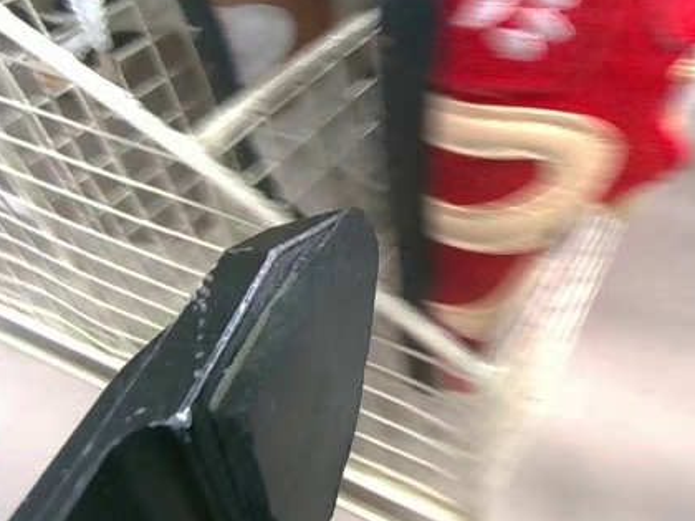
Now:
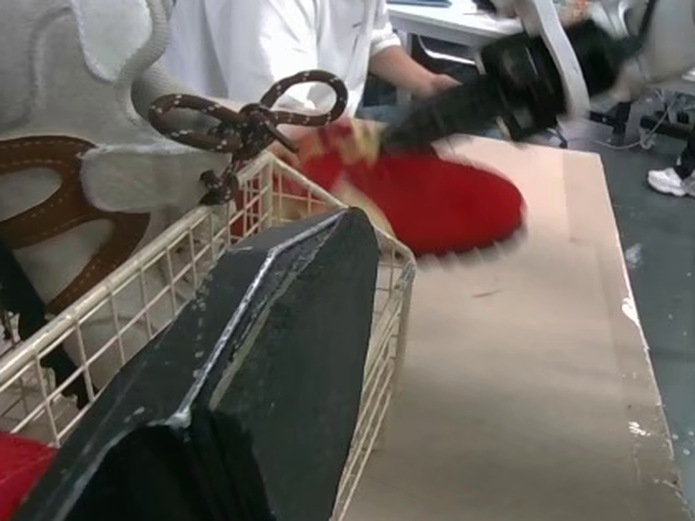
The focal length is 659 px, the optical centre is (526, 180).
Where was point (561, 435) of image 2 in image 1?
out of view
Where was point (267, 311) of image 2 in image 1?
on the gripper
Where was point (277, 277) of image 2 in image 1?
on the gripper
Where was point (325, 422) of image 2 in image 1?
on the gripper
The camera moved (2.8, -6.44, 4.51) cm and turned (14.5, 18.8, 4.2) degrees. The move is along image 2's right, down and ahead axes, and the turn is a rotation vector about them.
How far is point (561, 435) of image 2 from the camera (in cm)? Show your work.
Match in image 1: out of view, so can't triangulate
Estimated depth ~ 33.7 cm
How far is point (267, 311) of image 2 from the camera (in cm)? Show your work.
Match in image 1: it moves with the camera, so can't triangulate
Estimated depth ~ 6.5 cm
